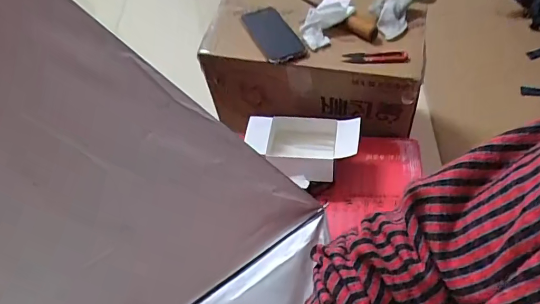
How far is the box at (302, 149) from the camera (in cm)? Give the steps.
Endpoints: (244, 141), (358, 143)
True size ≈ 21.9 cm
Size in pixels = √((358 - 244)² + (143 - 141)²) = 114 px
Focal length ≈ 410 px
Distance = focal length × true size / size in pixels = 410 × 21.9 / 114 = 78.8 cm
